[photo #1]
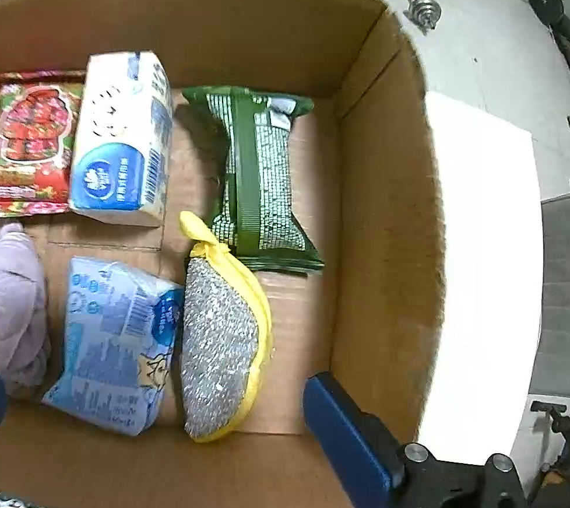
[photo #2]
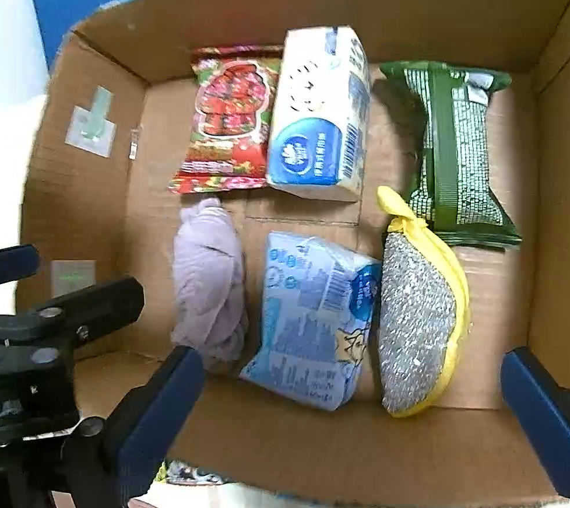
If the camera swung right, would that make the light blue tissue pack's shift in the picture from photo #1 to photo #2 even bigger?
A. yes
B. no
B.
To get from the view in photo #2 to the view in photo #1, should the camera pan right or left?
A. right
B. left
A.
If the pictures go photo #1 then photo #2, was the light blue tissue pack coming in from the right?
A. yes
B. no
B.
